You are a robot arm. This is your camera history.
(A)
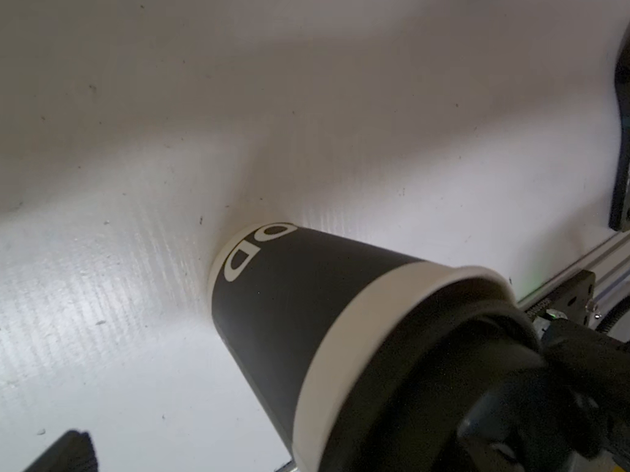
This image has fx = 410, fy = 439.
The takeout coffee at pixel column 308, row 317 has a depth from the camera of 129 mm.
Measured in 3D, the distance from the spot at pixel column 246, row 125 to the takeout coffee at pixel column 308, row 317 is 96 mm.
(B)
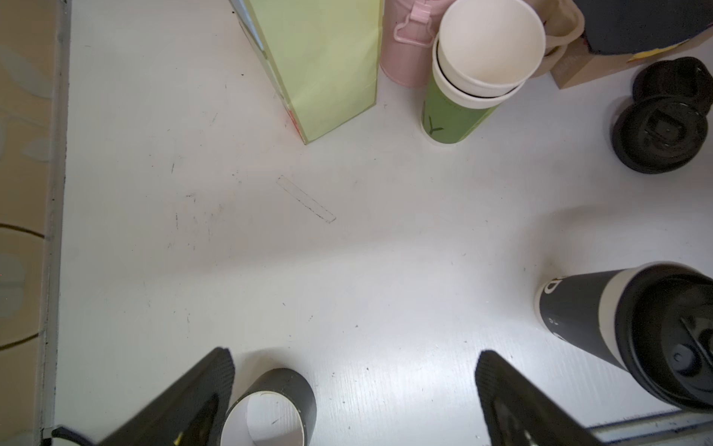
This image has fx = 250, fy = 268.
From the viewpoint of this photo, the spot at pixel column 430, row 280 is 301 mm away.
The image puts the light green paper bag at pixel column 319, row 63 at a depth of 227 mm.
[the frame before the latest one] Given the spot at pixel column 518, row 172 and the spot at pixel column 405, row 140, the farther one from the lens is the spot at pixel column 518, row 172.
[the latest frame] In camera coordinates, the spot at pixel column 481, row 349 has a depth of 287 mm.
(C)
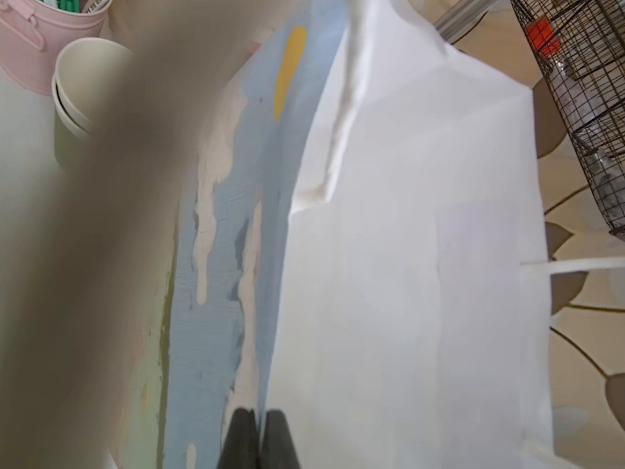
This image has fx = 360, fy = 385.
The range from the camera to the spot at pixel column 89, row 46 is 278 mm.
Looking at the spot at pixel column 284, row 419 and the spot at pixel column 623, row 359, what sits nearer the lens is the spot at pixel column 284, row 419.
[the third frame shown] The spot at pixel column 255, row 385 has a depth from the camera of 95 mm.
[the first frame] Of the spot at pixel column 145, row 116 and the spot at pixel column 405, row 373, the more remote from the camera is the spot at pixel column 145, row 116.
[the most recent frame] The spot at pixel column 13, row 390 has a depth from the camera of 269 mm.
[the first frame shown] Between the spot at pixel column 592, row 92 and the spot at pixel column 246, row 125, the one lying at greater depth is the spot at pixel column 592, row 92.
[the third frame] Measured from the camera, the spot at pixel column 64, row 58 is 260 mm away.
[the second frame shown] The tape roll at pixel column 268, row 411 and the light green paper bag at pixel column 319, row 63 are 341 mm apart.
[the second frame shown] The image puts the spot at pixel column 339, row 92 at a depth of 277 mm.
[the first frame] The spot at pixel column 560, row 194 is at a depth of 377 mm.
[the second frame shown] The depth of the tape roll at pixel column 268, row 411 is 278 mm.
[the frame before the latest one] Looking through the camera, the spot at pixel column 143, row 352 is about 293 mm away.
